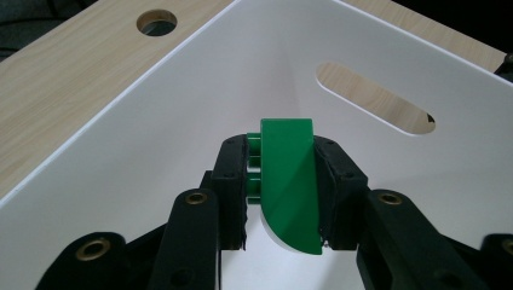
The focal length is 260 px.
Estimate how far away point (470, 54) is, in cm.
35.0
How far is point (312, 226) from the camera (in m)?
0.09
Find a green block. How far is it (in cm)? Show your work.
Pixel: (289, 181)
Edges: (283, 118), (292, 247)
Size in pixels = sqrt((292 - 283)**2 + (247 - 118)**2) = 129 px
Real size ~ 4.9 cm
Distance = focal length * real size / size in pixels = 260 * 4.9 / 129 = 9.9 cm
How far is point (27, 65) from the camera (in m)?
0.28
